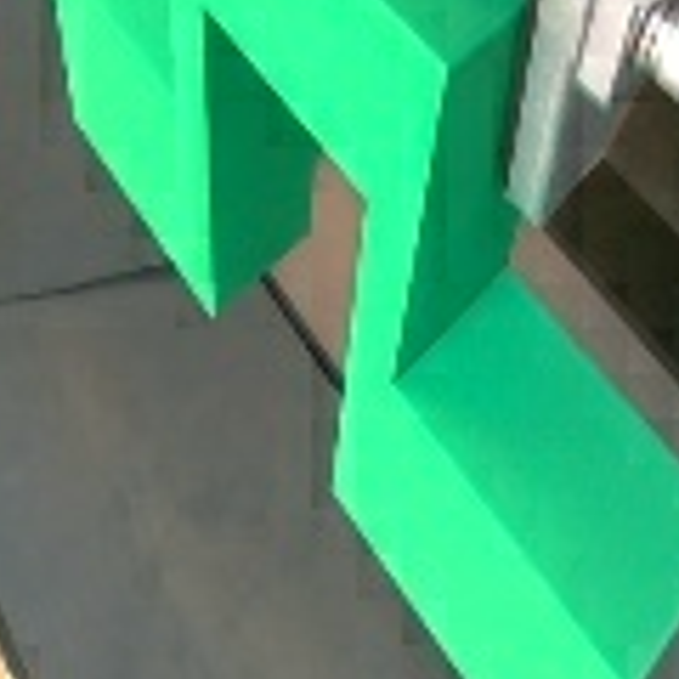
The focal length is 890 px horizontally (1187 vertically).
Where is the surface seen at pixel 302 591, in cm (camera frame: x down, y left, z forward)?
(9.7, 1.9, 47.6)

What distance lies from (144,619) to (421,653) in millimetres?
145

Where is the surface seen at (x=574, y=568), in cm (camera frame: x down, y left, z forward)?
(2.5, -3.4, 13.3)

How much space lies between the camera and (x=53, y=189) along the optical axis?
0.52m

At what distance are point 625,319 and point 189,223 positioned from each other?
0.803ft

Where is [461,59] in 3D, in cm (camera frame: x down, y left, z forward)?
(-2.4, -1.4, 10.1)

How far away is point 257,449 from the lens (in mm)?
507

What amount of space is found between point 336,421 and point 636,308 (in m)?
0.19

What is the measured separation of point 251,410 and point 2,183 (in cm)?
18.0

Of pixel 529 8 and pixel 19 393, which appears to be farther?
pixel 19 393

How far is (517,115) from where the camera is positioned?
111mm

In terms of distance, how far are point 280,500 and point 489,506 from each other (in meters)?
0.36

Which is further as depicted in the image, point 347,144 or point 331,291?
point 331,291

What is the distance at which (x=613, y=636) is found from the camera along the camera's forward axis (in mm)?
129

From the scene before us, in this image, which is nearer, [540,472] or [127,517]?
[540,472]

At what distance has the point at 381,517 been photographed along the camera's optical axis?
0.17 metres

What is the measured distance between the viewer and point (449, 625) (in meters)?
0.16

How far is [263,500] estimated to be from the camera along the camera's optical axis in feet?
1.63

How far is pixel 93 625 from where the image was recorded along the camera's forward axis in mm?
482

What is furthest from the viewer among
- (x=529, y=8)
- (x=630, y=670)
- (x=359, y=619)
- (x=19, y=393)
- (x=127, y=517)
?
(x=19, y=393)

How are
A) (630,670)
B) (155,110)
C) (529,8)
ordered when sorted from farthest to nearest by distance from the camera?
1. (155,110)
2. (630,670)
3. (529,8)

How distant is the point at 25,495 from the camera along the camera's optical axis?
0.51 m
